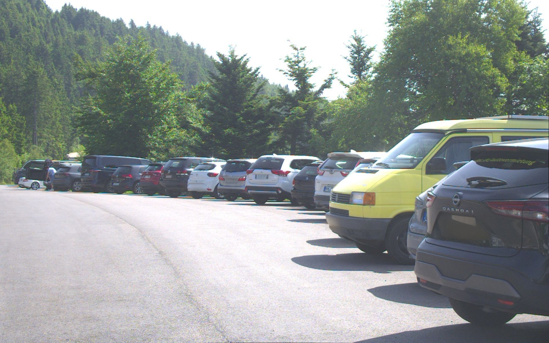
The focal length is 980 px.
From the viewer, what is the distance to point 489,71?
3348cm

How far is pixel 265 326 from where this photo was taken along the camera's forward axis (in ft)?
27.2

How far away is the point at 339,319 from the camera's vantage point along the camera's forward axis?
28.1 ft

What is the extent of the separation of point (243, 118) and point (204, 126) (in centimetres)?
210

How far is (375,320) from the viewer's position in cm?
874

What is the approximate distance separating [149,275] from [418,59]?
25055 millimetres

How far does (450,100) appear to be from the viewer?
34.0 metres

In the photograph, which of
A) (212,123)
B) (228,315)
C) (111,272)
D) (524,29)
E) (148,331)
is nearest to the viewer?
(148,331)

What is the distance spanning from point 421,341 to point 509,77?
2721 cm

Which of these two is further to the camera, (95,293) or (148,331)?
(95,293)

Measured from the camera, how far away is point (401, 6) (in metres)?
35.6

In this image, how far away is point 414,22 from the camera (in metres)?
35.6

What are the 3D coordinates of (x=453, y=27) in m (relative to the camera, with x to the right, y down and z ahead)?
(6.33, -4.91, 34.42)

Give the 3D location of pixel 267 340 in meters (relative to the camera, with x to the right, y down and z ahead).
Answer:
(-0.04, 1.35, 7.68)

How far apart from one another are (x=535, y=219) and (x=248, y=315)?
3.13m

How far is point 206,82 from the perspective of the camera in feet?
201

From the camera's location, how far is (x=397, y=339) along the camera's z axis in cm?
778

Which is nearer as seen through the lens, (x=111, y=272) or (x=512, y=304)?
(x=512, y=304)

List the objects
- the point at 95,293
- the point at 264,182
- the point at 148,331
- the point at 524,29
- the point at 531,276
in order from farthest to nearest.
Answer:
the point at 524,29 → the point at 264,182 → the point at 95,293 → the point at 148,331 → the point at 531,276

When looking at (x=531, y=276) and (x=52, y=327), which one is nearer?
(x=531, y=276)

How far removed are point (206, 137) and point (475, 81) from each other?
22.0m

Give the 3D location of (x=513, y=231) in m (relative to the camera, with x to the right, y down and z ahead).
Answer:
(1.72, 0.45, 6.98)

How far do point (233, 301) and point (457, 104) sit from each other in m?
27.8
